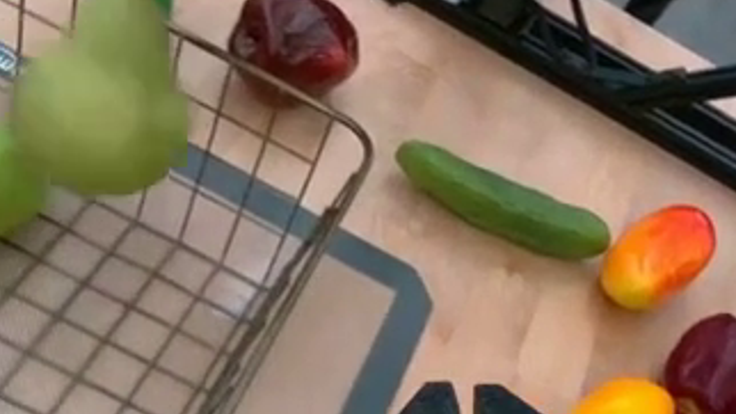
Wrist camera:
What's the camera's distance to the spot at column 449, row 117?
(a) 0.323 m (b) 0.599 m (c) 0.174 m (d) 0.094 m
b
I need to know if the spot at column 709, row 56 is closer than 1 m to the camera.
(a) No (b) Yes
a
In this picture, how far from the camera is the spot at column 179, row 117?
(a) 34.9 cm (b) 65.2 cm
a
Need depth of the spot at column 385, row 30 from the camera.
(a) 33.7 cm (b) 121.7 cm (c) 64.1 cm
c
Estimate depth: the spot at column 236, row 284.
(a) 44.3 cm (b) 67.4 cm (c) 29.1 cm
a
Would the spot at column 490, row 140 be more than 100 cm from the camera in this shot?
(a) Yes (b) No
b
